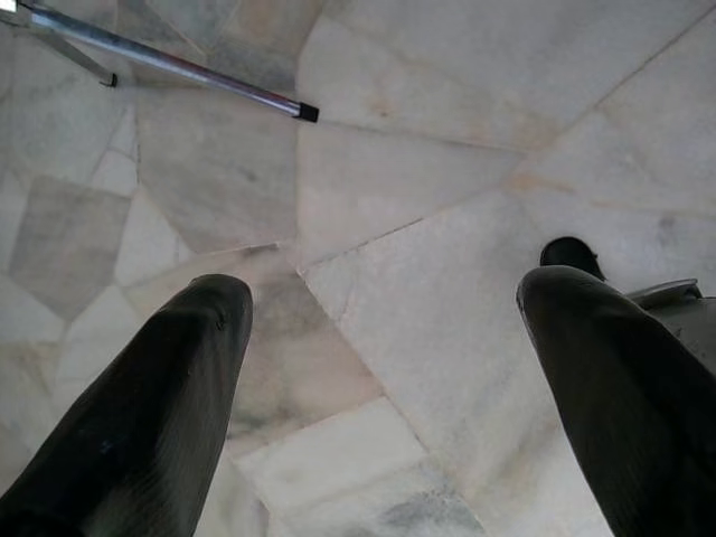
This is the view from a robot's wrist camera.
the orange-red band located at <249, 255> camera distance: can't see any orange-red band
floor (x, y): <449, 168>
